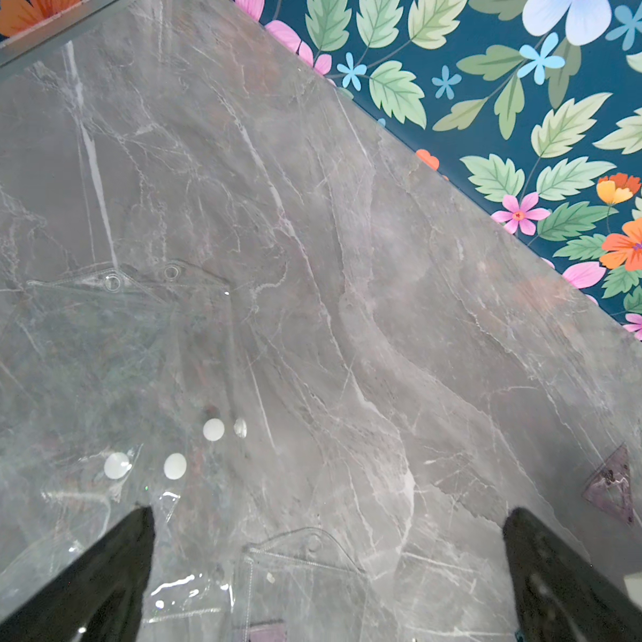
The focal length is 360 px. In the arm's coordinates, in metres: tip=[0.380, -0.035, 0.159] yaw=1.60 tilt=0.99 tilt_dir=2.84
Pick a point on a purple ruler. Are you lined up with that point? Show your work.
Purple ruler: pixel (608, 487)
Where the gripper would land if lowered straight down: (228, 514)
Error right in the picture ≈ 0.376 m
Error up in the picture ≈ 0.019 m
Picture right, in the arm's axes = (cos(yaw), sin(yaw)) = (cos(1.60), sin(1.60)) = (-0.029, 1.000)
Picture up, in the arm's axes = (-sin(yaw), cos(yaw)) = (-1.000, -0.029)
Move = error right · picture right + error up · picture up = 0.376 · (-0.029, 1.000) + 0.019 · (-1.000, -0.029) = (-0.030, 0.375) m
Target = tip + move = (0.380, -0.035) + (-0.030, 0.375) = (0.350, 0.340) m
Length of the move = √((-0.030)² + 0.375²) = 0.376 m
Lined up (within 0.02 m)? 0.376 ≥ 0.02, so no
